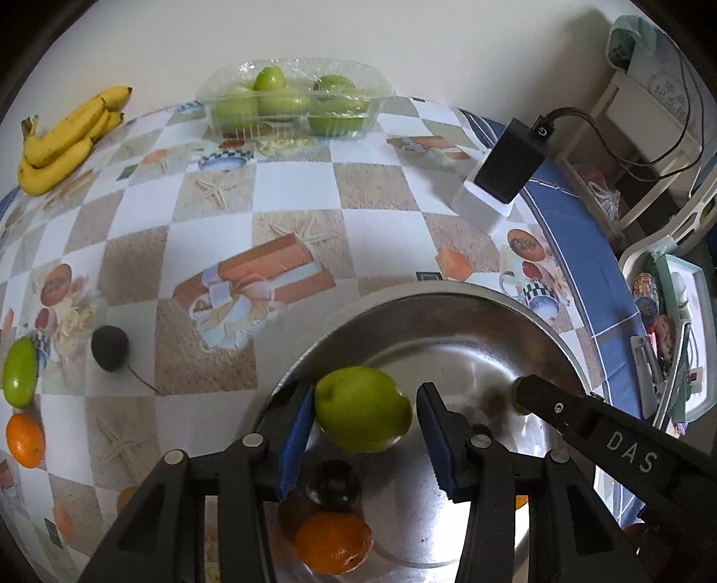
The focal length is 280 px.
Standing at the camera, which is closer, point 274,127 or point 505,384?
point 505,384

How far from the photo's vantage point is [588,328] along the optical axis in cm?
21.5

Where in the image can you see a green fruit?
(19, 377)

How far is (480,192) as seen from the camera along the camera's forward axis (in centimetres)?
20.4

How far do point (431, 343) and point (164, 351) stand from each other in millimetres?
165

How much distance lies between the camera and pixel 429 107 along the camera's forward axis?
1.036 ft

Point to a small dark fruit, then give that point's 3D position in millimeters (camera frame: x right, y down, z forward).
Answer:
(334, 487), at (-14, 81, 112)

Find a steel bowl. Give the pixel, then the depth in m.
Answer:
(448, 296), 0.152 m

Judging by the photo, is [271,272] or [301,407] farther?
[271,272]

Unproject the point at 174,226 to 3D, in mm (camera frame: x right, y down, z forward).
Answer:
(-141, -67, 163)

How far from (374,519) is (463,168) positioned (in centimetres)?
32.7

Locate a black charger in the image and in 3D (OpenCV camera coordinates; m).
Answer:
[507, 166], at (0.114, -0.119, 0.174)

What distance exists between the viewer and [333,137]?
0.765 feet

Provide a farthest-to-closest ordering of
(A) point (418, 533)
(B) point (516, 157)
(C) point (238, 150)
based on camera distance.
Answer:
(C) point (238, 150) → (B) point (516, 157) → (A) point (418, 533)

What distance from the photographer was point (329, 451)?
5.26 inches

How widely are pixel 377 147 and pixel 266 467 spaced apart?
281 millimetres

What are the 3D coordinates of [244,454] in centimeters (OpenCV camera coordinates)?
(-3.4, 4.0, 6.7)

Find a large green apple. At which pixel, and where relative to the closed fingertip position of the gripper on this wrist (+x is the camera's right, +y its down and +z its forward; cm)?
[363,408], offset (0.0, 0.2, -2.7)

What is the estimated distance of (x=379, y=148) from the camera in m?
0.243

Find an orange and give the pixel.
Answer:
[25, 440]

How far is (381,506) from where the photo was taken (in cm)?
12.6

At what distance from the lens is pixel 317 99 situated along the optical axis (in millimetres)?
187

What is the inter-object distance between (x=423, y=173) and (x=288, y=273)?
17.1 cm
